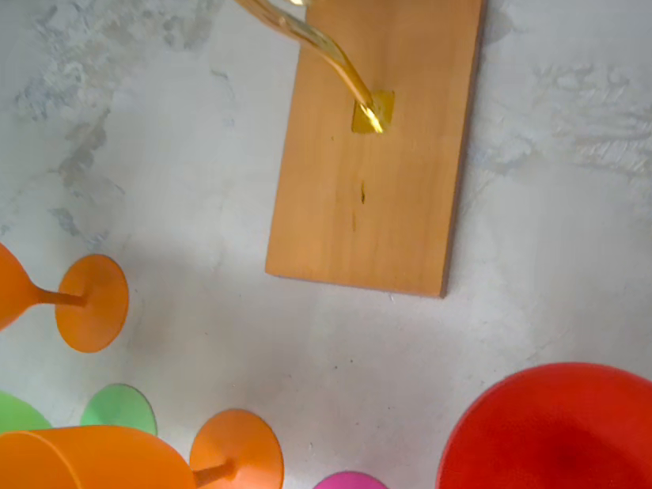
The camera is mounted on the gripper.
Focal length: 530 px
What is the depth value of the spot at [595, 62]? About 330mm
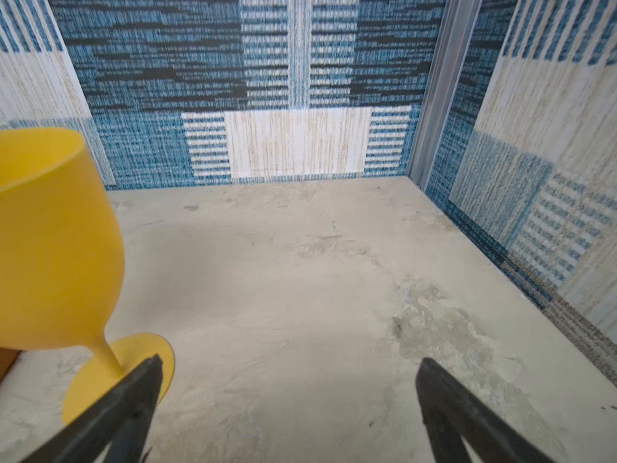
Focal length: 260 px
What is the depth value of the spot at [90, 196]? About 110mm
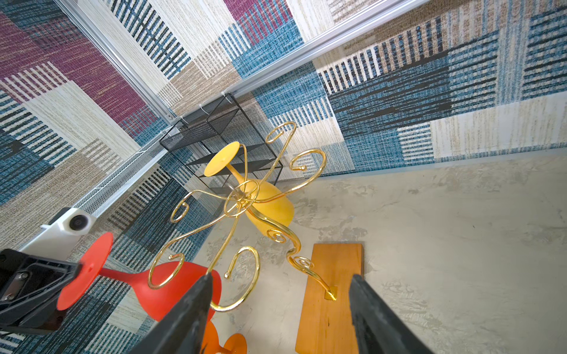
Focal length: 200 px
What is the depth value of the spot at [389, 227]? About 469mm
